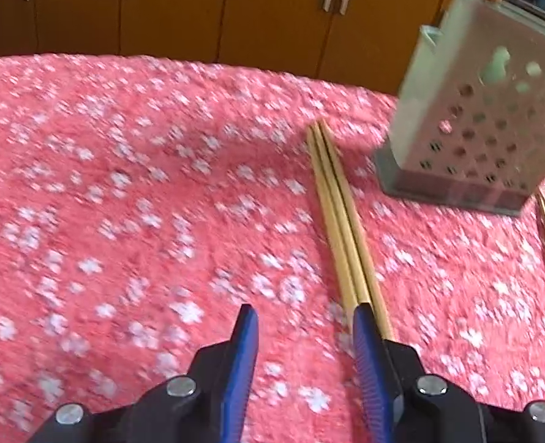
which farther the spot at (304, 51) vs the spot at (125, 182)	The spot at (304, 51).
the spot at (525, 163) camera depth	217 mm.
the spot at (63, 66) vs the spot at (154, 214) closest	The spot at (154, 214).
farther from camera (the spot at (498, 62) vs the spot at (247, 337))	The spot at (498, 62).
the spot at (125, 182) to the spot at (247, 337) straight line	150 mm.
